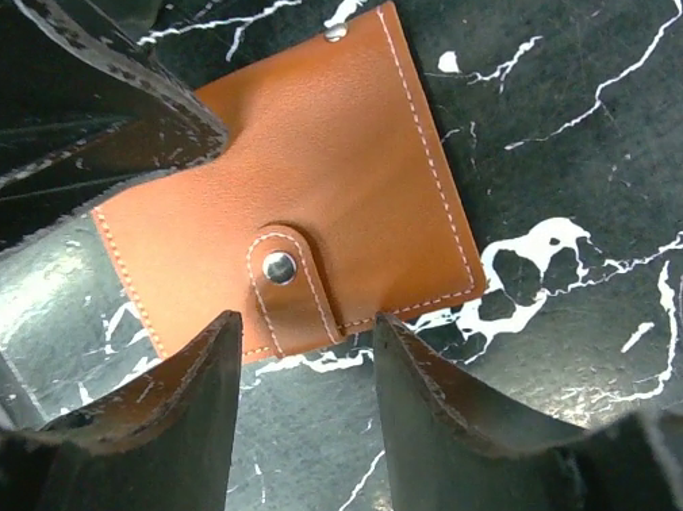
1. Could you estimate how far pixel (668, 403) is from the camera?
(a) 0.06 m
(b) 0.10 m
(c) 0.15 m
(d) 0.04 m
(c) 0.15 m
2. Tell me how far it is between pixel (61, 125) and pixel (567, 79).
(a) 0.21 m
(b) 0.12 m
(b) 0.12 m
3. What is the distance between the camera and pixel (296, 35)?
(a) 0.07 m
(b) 0.11 m
(c) 0.15 m
(d) 0.22 m
(c) 0.15 m
4. What's the depth of pixel (371, 265) in this frame?
(a) 0.23 m
(b) 0.15 m
(c) 0.35 m
(b) 0.15 m
5. Pixel (61, 125) or pixel (231, 235), farther from camera?
(a) pixel (61, 125)
(b) pixel (231, 235)
(b) pixel (231, 235)
6. Are the camera and pixel (18, 291) separated by more than 0.3 m?
(a) No
(b) Yes
(a) No
7. Pixel (567, 79): more than 0.2 m from the lens or not?
(a) No
(b) Yes
(a) No
8. Report the point-to-point distance between pixel (371, 265) and pixel (18, 291).
(a) 0.90 m
(b) 0.49 m
(c) 0.26 m
(d) 0.14 m
(d) 0.14 m
